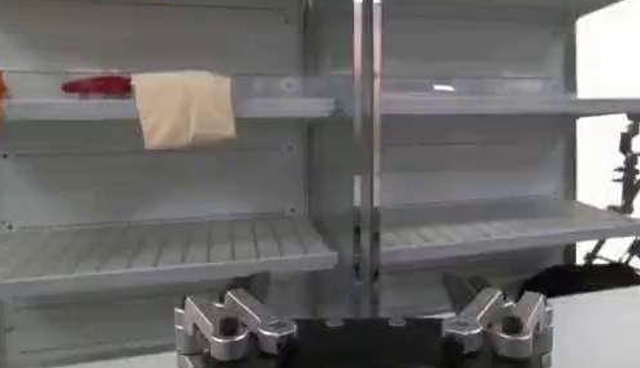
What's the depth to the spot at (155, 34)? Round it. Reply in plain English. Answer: That's 1.2 meters.
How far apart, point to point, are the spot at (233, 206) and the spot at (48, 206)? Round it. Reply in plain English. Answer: I'd say 0.5 meters.
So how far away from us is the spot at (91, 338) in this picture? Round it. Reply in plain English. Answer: 1.3 meters or so.
